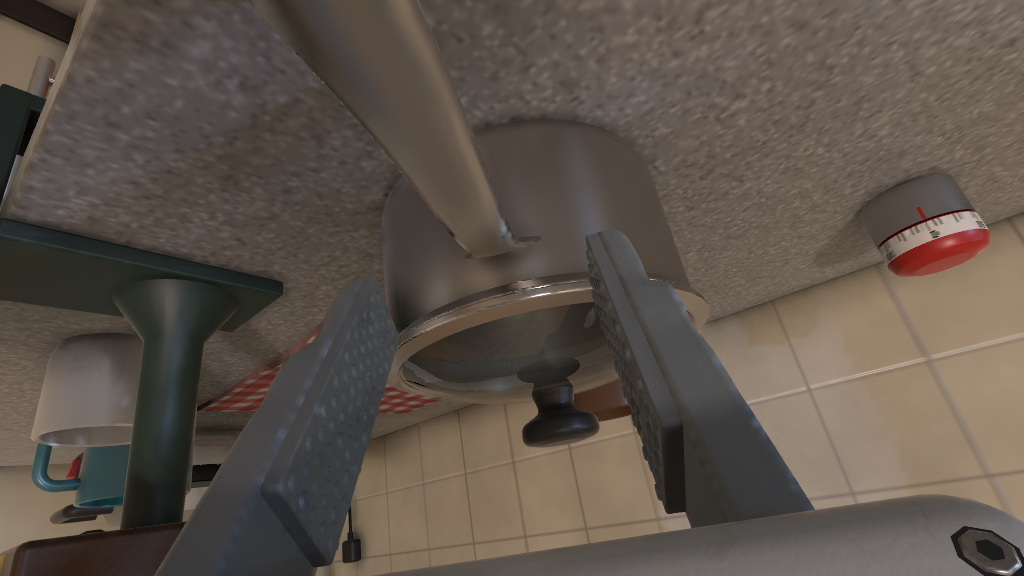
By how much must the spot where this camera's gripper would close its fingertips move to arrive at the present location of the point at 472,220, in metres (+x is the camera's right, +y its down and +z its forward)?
(-0.005, -0.017, 0.002)

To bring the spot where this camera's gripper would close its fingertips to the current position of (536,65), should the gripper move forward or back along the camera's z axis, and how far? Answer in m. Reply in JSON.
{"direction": "forward", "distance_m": 0.063}

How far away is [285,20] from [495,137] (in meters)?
0.157

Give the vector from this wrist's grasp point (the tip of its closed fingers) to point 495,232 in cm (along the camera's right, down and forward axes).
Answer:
(0.2, -1.5, 1.4)

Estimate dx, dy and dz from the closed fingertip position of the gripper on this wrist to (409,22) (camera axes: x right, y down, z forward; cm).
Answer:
(-1.1, -4.3, -6.1)

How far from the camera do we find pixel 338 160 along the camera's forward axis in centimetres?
24.1

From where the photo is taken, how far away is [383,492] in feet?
3.099

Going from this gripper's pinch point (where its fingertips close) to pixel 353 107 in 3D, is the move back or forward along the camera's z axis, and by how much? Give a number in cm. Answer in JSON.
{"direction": "back", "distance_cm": 4.5}

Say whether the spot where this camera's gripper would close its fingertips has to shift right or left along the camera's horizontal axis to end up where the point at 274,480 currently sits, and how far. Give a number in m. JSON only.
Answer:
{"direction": "left", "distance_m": 0.031}

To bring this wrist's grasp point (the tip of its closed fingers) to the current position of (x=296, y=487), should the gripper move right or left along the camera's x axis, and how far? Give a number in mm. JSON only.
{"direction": "left", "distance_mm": 28}

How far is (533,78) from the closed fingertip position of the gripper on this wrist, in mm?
114

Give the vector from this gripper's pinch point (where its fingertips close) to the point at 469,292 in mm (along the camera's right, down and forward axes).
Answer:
(-11, 6, 58)

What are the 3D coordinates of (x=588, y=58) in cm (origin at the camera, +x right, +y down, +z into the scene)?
(3.3, -10.0, 21.0)

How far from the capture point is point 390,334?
137mm

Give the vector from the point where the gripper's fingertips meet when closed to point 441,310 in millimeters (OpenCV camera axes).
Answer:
(-23, 13, 60)

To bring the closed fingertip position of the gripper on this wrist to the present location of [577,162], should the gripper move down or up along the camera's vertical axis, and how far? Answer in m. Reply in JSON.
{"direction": "up", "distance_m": 0.055}

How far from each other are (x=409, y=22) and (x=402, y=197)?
167mm

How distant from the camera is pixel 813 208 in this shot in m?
0.376

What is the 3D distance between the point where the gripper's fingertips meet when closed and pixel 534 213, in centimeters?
7.3
